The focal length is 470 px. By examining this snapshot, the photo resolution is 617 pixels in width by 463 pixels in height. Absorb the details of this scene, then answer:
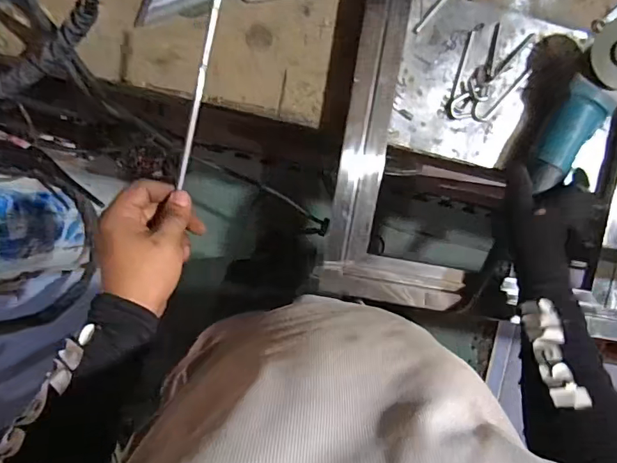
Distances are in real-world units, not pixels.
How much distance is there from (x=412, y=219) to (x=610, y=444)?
1.04 meters

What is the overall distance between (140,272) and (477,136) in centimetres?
44.1

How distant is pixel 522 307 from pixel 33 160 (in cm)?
73.7

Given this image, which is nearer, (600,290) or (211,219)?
(600,290)

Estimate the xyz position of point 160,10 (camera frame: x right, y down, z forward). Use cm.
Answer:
(-17.1, -25.8, 61.3)

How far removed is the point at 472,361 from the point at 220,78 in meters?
1.16

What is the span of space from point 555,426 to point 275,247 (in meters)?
1.01

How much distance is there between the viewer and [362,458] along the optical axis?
0.22 metres

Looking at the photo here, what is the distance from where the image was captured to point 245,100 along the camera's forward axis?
2.030ft

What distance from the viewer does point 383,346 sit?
339mm

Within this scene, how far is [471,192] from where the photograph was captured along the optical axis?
1271 mm

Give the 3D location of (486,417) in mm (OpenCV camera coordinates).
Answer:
(134, 140, 323)

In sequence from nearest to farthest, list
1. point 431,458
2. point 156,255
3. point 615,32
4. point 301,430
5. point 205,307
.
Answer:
1. point 431,458
2. point 301,430
3. point 156,255
4. point 615,32
5. point 205,307

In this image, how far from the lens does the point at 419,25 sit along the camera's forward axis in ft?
1.96

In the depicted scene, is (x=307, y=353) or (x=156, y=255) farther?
(x=156, y=255)

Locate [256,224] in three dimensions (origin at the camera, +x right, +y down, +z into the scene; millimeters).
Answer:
(-137, -12, 1353)

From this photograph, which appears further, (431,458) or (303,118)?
(303,118)

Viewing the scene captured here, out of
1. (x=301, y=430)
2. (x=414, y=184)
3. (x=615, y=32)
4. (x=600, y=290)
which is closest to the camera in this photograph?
(x=301, y=430)

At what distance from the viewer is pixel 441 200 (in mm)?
1334

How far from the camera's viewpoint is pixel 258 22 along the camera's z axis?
0.61 metres

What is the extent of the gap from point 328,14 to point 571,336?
472 millimetres

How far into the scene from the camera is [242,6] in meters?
0.61

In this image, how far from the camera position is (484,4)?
1.935 ft
